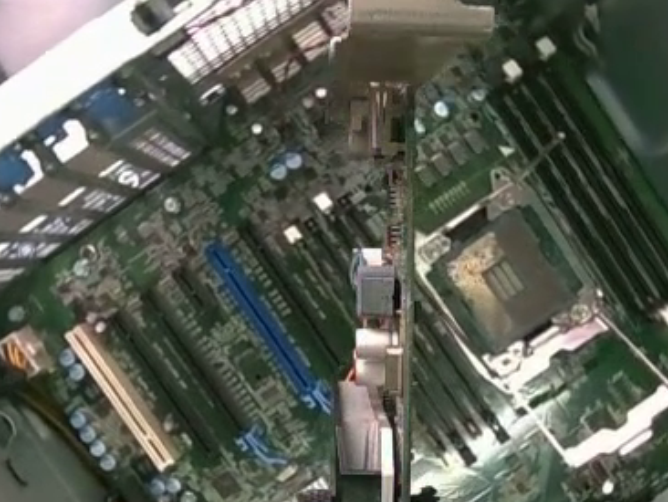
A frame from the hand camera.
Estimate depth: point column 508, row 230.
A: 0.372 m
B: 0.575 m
A
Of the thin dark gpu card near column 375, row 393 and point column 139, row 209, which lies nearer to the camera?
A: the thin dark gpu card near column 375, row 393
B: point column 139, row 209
A
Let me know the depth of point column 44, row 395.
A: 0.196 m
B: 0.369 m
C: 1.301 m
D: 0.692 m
B
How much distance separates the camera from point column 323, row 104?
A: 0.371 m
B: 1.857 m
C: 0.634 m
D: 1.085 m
A
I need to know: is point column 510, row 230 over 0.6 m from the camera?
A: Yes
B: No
B
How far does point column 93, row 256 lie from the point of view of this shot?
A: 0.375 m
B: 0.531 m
A
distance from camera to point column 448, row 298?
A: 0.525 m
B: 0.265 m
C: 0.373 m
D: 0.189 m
C
